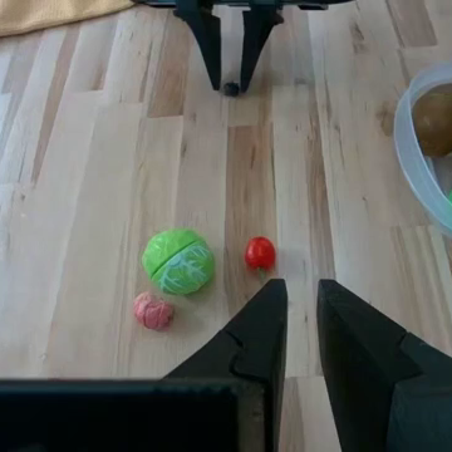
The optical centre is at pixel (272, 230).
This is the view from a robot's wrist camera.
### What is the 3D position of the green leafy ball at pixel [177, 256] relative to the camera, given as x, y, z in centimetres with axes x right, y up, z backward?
(-6.5, -1.8, -27.9)

